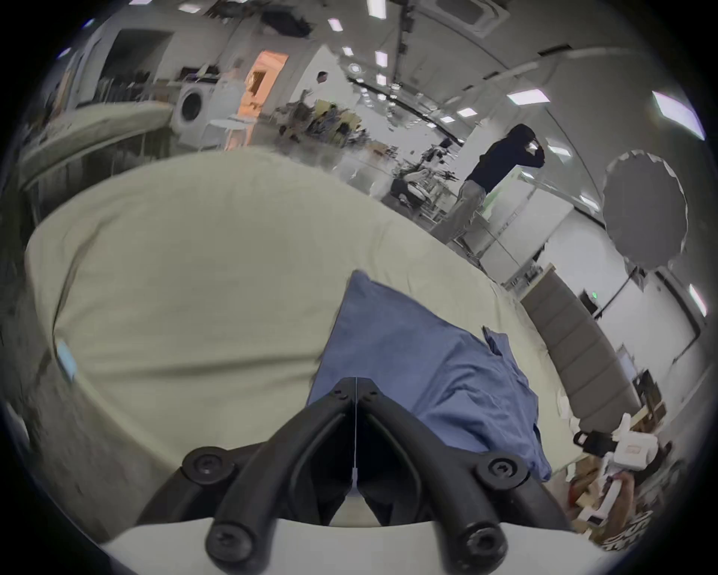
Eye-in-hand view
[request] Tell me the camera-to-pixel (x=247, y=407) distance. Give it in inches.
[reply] 7 in
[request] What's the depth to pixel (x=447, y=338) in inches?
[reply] 17 in
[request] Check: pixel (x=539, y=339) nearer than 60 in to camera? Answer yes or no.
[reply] Yes
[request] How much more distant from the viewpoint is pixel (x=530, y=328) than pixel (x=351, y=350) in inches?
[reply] 26 in
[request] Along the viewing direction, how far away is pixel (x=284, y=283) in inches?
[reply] 13 in
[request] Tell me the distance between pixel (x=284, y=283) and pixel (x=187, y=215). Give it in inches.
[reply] 10 in
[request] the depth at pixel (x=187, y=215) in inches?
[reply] 13 in
